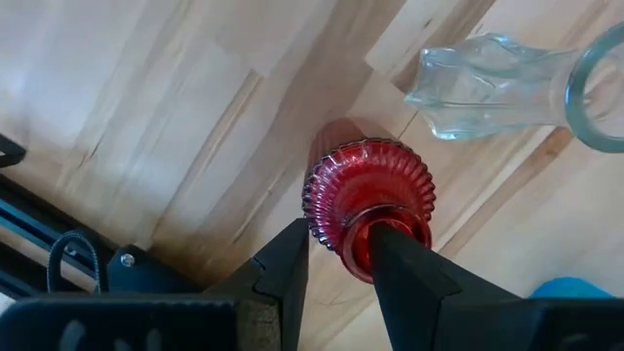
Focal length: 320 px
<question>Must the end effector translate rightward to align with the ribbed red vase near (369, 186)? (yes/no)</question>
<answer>Yes.</answer>
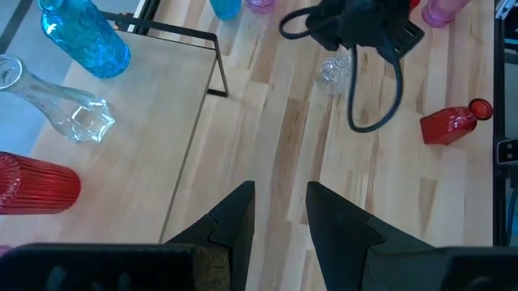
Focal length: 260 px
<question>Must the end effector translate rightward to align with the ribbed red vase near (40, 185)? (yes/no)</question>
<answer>No.</answer>
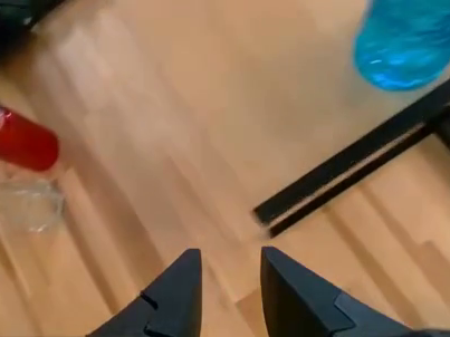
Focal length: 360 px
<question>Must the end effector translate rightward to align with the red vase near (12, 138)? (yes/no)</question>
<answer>No.</answer>
